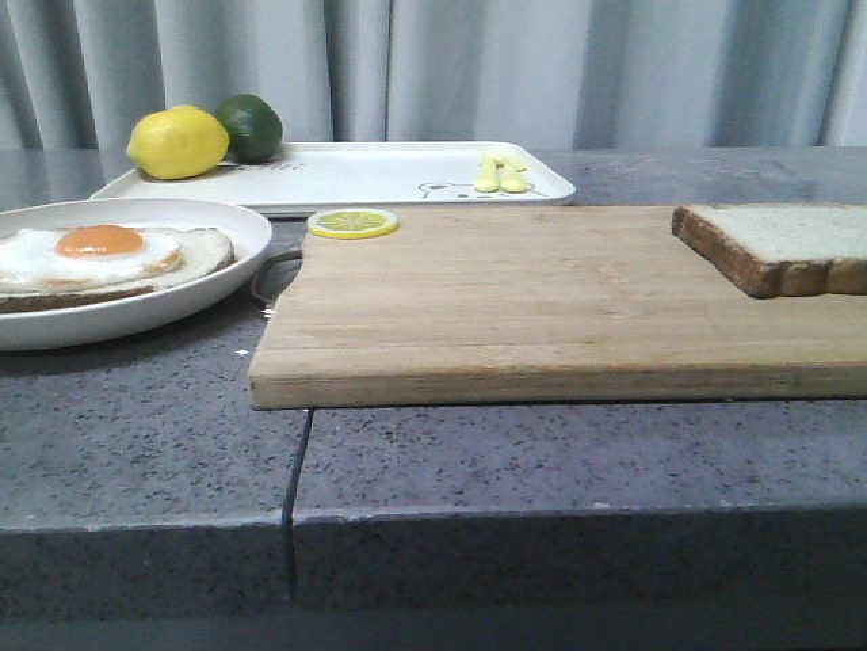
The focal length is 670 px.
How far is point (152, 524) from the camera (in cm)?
20.2
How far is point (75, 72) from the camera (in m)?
0.850
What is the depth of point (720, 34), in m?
0.770
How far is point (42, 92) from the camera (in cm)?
76.1
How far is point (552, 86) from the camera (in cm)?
78.7
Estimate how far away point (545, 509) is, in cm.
20.8
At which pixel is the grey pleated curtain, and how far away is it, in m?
(76, 75), 0.852 m
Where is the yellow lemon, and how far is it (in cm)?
(170, 143), 58.3 cm
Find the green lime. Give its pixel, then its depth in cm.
(254, 129), 65.0 cm
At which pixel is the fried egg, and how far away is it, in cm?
(71, 255), 33.9 cm
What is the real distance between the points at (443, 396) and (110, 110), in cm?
70.3
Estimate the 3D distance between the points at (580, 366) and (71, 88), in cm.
84.5
